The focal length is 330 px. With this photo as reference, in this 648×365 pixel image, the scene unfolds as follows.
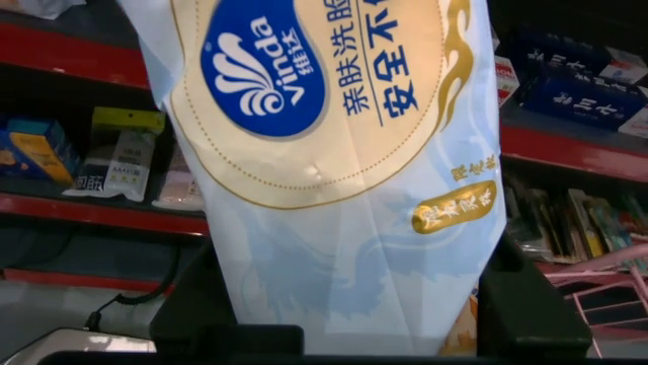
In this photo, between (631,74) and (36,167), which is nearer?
(631,74)

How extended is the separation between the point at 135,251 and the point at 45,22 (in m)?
0.85

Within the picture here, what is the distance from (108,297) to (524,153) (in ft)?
3.95

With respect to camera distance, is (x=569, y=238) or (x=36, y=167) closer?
(x=36, y=167)

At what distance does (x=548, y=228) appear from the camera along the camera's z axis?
0.91 m

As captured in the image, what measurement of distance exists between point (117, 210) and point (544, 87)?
2.598ft

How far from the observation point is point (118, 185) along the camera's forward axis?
2.189 ft

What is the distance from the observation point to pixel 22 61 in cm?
35.9

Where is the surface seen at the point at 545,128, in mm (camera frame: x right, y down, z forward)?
(313, -76, 463)

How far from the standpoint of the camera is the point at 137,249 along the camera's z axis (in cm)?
105.0

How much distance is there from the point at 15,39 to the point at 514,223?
982mm

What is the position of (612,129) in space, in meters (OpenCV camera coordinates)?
(0.429, -0.079, 0.487)

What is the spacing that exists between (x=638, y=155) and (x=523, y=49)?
22.5 centimetres

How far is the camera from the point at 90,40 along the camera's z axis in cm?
35.7

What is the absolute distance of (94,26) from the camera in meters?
0.37

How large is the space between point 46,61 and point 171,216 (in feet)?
1.32

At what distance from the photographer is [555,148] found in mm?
470

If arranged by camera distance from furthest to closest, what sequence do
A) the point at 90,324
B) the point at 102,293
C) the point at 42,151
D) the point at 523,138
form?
the point at 102,293, the point at 90,324, the point at 42,151, the point at 523,138

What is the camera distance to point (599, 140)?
1.556 ft

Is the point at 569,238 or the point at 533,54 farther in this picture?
the point at 569,238

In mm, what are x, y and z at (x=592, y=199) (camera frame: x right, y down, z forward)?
(809, 50, 984)

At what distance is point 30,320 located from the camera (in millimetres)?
993

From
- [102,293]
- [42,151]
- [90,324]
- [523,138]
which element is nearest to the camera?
[523,138]
